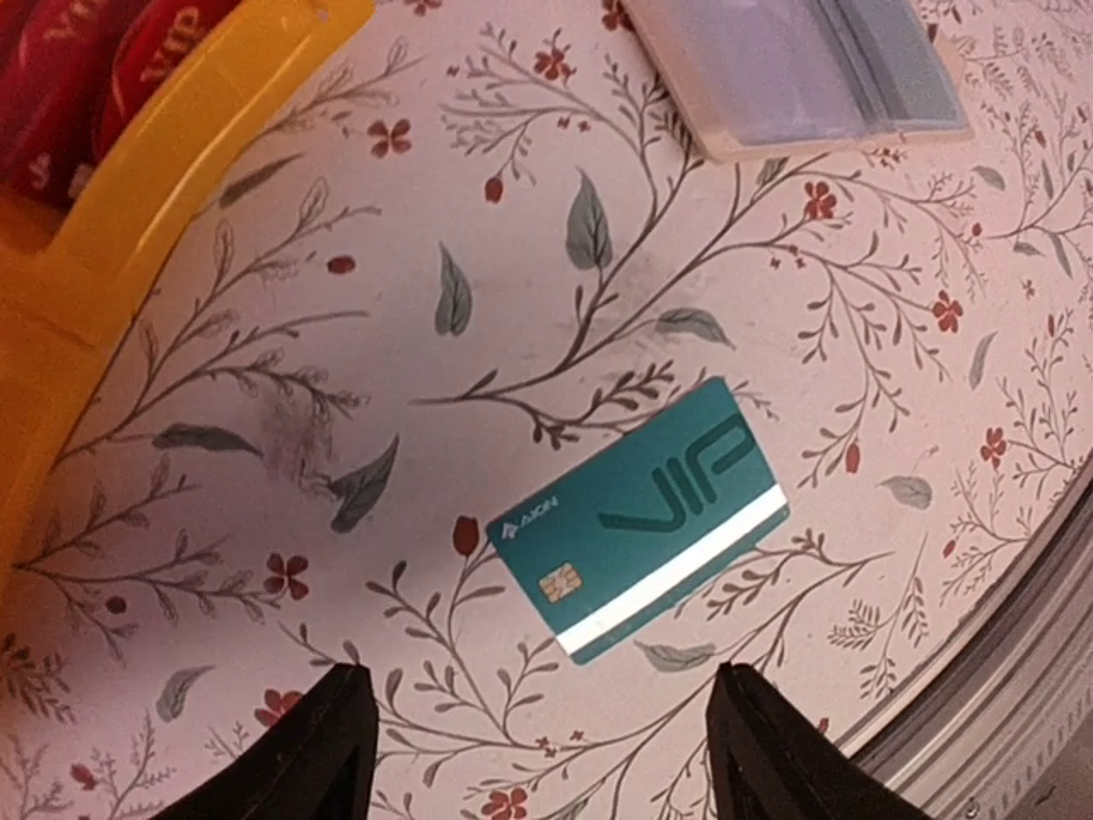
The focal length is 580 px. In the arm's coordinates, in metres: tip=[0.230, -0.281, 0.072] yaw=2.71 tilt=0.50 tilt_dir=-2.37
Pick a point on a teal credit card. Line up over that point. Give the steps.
Teal credit card: at (641, 538)
Where the gripper would land: (497, 586)
Gap right in the image ≈ 0.044 m
Gap up in the image ≈ 0.012 m
Image right, in the arm's axes = (cos(yaw), sin(yaw)) = (cos(2.71), sin(2.71)) = (-0.908, 0.418)
Image up, in the arm's axes = (-sin(yaw), cos(yaw)) = (-0.418, -0.908)
Move = gap right * image right + gap up * image up = 0.044 * (-0.908, 0.418) + 0.012 * (-0.418, -0.908) = (-0.045, 0.007) m
New position = tip + move = (0.230, -0.281) + (-0.045, 0.007) = (0.185, -0.274) m
Distance to move = sqrt((-0.045)^2 + 0.007^2) = 0.046 m
Lined up to begin with (within 0.02 m)? 0.046 >= 0.02, so no
